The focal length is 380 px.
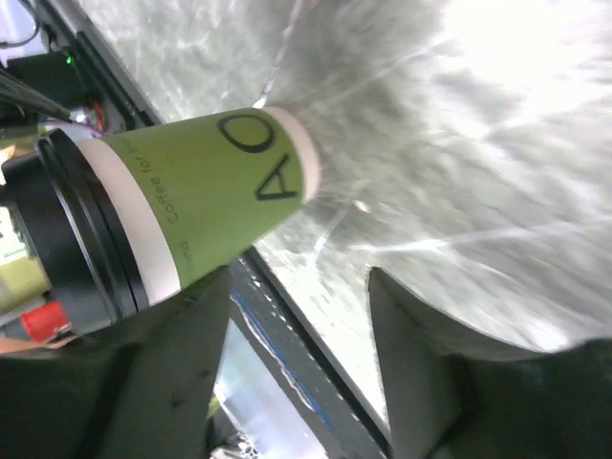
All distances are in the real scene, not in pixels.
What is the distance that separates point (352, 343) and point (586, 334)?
0.156m

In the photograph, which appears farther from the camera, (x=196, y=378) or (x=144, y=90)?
(x=144, y=90)

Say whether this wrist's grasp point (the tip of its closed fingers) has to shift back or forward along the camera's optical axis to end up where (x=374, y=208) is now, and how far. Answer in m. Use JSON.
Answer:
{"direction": "forward", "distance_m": 0.042}

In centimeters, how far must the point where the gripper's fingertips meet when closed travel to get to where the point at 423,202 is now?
6.4

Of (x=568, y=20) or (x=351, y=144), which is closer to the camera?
(x=568, y=20)

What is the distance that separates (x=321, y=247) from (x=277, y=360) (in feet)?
0.631

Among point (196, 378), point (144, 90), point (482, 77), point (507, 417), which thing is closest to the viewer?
point (507, 417)

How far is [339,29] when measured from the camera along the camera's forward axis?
0.519 feet

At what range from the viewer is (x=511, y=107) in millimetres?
124

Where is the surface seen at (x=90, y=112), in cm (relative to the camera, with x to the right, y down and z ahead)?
(-25.7, -13.3, 43.1)

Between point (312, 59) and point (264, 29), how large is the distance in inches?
1.41

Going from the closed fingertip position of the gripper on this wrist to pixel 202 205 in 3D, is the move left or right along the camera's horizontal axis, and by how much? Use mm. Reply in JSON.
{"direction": "left", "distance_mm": 41}

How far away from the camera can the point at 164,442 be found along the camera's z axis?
0.273ft

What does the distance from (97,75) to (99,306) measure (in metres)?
0.350

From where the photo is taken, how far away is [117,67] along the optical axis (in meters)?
0.360

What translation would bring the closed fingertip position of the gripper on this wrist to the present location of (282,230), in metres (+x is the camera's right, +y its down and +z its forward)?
(-0.016, -0.016, 0.120)

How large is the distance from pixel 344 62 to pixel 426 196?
0.069 m

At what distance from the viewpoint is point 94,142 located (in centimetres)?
14.5

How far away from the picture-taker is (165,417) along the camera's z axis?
0.083 meters

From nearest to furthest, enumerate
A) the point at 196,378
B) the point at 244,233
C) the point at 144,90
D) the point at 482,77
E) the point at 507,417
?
1. the point at 507,417
2. the point at 196,378
3. the point at 482,77
4. the point at 244,233
5. the point at 144,90

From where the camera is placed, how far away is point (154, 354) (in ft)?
0.253

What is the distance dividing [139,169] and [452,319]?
0.121 m

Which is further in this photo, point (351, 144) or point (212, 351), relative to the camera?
point (351, 144)

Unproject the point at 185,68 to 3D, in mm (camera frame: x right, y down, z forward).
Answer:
(-90, -113, 266)

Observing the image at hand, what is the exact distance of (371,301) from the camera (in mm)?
138

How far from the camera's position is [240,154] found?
6.76 inches

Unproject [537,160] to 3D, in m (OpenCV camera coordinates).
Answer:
(0.075, -0.023, 0.125)
